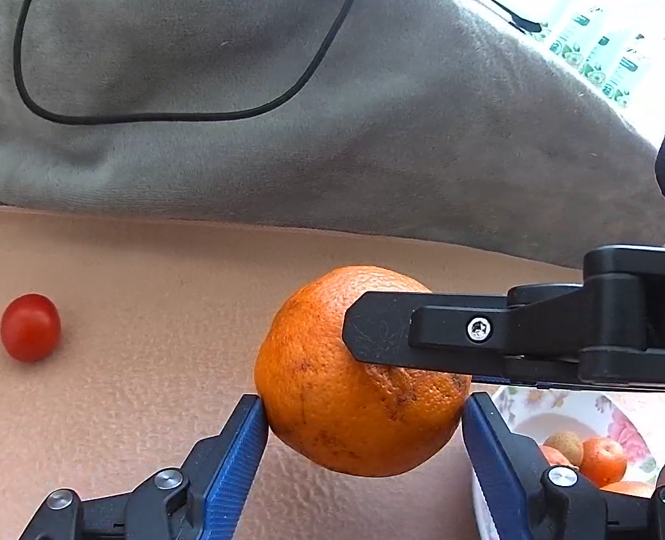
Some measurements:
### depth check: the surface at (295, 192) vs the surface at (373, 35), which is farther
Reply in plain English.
The surface at (295, 192) is further away.

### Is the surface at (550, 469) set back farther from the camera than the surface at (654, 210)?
no

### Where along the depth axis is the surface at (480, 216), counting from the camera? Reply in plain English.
Approximately 29.5 cm.

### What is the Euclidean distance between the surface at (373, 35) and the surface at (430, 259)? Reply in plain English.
It comes to 17.3 cm.

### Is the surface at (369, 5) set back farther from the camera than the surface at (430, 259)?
no

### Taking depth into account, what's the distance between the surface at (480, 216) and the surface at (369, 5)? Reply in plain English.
I'd say 18.5 cm.

